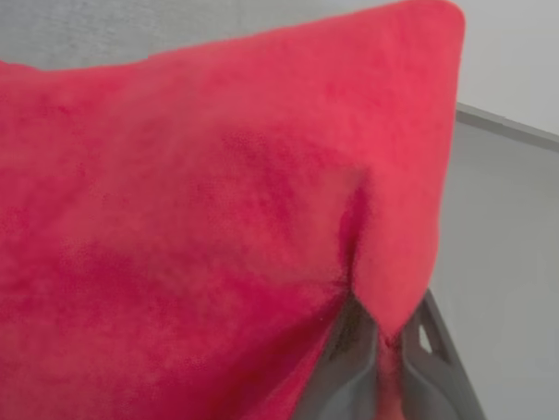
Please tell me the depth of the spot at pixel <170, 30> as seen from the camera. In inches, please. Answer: 10.8
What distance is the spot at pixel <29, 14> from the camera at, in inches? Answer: 9.6
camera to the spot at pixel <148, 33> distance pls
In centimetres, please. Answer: 26.7
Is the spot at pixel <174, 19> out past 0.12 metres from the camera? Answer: Yep.
